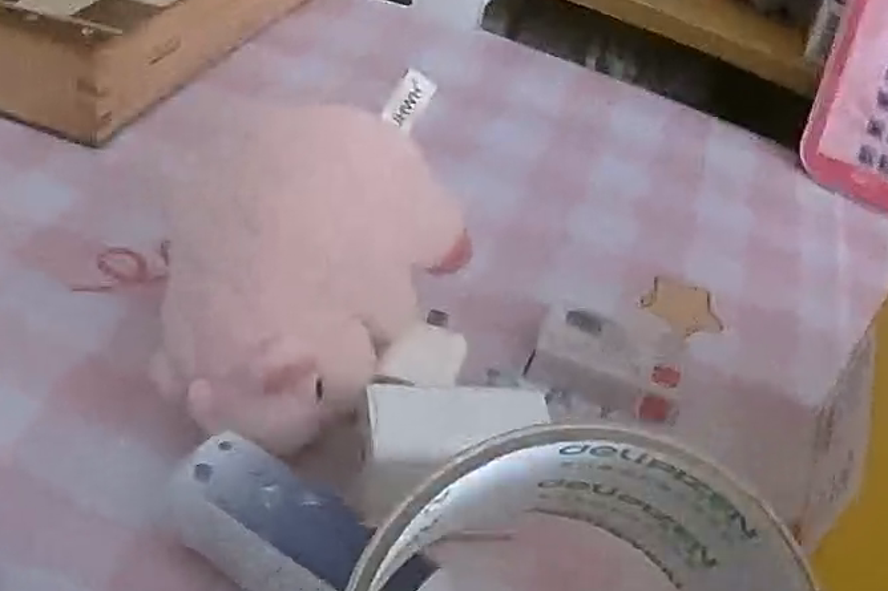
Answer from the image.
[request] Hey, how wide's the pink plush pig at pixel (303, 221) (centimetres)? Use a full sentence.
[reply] The width across the pink plush pig at pixel (303, 221) works out to 8.4 centimetres.
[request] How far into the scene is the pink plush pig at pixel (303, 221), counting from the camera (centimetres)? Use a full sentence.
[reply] The camera sees the pink plush pig at pixel (303, 221) at a depth of 27.1 centimetres.
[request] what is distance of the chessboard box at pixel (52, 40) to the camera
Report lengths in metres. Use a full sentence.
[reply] Measured from the camera, the chessboard box at pixel (52, 40) is 0.386 metres away.
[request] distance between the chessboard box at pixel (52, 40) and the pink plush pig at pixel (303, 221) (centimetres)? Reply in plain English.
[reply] Straight-line distance, the chessboard box at pixel (52, 40) to the pink plush pig at pixel (303, 221): 18.6 centimetres.
